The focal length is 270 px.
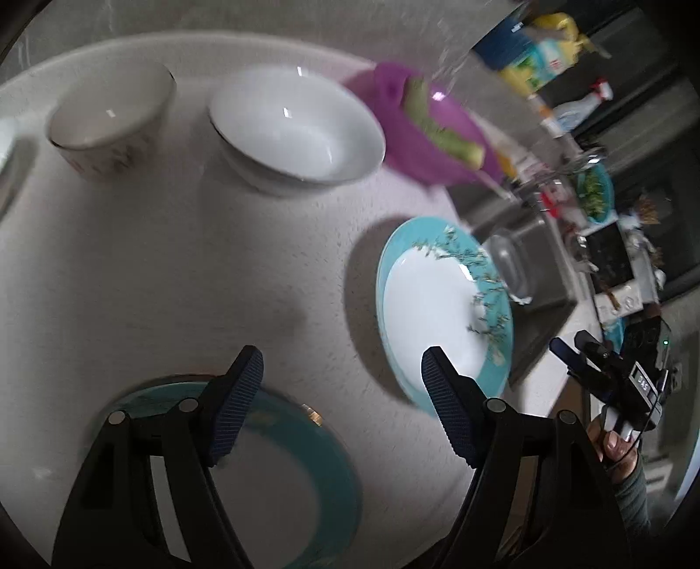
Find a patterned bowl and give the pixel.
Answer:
(110, 118)

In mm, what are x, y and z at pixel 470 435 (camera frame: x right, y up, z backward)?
(38, -44, -68)

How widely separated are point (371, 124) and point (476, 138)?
23.6cm

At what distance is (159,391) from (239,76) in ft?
1.010

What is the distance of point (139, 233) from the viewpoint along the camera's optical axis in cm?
17.6

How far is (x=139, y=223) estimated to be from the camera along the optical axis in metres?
0.178

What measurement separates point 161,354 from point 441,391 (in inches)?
7.44

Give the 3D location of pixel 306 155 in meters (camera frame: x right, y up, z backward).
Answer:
(-0.047, 0.157, -0.286)

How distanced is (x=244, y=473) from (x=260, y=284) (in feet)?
0.520

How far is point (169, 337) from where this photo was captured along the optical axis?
17.2 cm

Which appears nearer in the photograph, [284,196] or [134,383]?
[134,383]

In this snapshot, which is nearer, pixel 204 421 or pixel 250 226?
pixel 204 421

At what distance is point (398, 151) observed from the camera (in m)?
0.320

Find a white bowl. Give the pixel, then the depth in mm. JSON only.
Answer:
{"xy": [298, 127], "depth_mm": 290}

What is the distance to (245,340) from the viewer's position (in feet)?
0.665

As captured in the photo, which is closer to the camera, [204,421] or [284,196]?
[204,421]

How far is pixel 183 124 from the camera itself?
0.711 ft

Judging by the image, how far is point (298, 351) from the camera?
22.2 cm

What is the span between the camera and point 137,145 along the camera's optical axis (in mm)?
185
